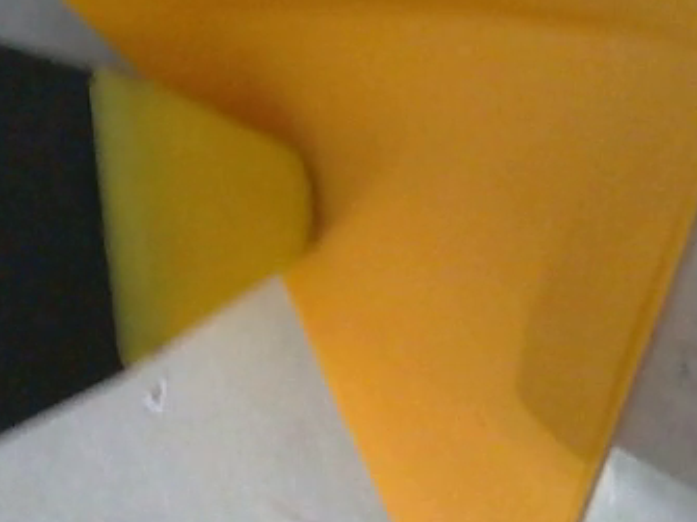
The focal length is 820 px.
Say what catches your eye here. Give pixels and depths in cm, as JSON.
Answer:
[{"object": "paper", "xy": [500, 125], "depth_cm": 10.5}]

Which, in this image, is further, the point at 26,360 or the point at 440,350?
the point at 440,350

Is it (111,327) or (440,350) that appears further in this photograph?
(440,350)

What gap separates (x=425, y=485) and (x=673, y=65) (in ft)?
0.22

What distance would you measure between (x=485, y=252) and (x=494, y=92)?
20 millimetres

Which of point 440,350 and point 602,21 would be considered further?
point 440,350

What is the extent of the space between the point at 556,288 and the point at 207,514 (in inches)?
3.40

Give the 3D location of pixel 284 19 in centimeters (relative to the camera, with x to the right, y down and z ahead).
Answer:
(-1.0, -3.5, 12.0)

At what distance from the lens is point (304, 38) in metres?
0.12

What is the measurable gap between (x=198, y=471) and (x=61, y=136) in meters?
0.09

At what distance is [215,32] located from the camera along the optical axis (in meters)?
0.13

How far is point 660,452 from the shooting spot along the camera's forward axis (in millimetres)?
103

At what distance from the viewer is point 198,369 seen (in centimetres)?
14.7

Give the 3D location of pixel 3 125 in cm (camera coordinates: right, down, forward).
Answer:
(-3.8, -1.5, 8.7)

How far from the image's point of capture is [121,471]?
16.9cm

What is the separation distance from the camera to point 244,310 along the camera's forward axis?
5.41 inches

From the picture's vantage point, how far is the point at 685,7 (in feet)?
0.30

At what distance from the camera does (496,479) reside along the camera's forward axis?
117mm
